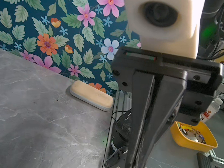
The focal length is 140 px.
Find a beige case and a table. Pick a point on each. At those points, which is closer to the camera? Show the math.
Beige case: at (91, 95), depth ≈ 57.0 cm
Table: at (36, 144), depth ≈ 38.4 cm
Depths: 38.4 < 57.0
Closer: table
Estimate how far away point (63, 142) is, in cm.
42.3
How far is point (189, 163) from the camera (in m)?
0.607
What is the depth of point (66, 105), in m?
0.519
